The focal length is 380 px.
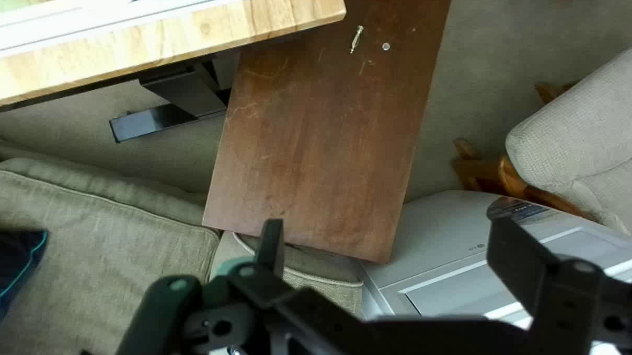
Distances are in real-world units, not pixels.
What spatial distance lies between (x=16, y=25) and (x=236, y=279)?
0.60 meters

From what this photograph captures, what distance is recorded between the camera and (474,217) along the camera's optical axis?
3.248 feet

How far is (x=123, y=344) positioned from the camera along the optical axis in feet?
0.28

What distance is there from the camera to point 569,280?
0.11 m

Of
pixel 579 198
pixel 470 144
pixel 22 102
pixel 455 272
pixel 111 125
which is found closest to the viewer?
pixel 22 102

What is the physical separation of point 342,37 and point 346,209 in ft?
1.17

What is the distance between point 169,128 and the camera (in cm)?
131.3

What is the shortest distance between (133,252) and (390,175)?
62.5 cm

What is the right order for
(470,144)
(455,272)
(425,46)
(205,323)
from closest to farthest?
1. (205,323)
2. (455,272)
3. (425,46)
4. (470,144)

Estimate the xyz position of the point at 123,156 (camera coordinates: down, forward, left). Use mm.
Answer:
(-72, 1303, 655)

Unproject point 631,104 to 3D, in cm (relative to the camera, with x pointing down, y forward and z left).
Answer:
(-19.0, 100.4, -82.1)

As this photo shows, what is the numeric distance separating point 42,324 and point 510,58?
171.4 cm

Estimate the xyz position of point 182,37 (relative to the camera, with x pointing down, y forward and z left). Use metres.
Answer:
(-0.198, 0.545, 0.189)

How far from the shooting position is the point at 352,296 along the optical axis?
2.320 ft

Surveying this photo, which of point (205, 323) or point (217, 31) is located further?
point (217, 31)

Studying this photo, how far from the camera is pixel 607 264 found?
604 millimetres

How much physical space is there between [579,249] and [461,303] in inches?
9.16

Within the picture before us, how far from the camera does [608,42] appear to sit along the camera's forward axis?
1525 millimetres

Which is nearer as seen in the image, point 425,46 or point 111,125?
point 425,46

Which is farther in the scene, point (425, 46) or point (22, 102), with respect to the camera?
point (425, 46)

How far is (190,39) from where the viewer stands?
1.798ft

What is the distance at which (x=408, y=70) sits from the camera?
2.667ft

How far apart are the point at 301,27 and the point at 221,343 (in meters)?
0.55
